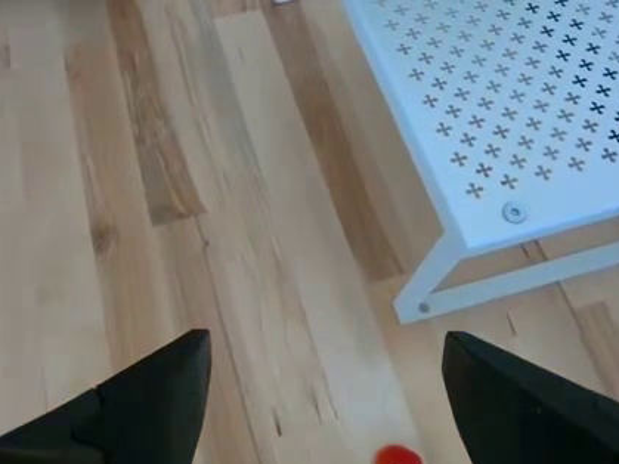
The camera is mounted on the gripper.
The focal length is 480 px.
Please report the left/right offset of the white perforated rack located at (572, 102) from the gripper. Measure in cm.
12.0 cm to the right
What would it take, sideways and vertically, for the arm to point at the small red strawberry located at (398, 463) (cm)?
5.8 cm to the right / 15.6 cm down
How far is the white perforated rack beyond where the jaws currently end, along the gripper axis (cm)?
13.3 cm
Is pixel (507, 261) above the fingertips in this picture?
yes
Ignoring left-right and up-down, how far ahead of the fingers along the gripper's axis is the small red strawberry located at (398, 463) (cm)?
13.2 cm
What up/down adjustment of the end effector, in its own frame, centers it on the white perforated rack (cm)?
5.0 cm up
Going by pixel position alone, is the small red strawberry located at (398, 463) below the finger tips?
yes
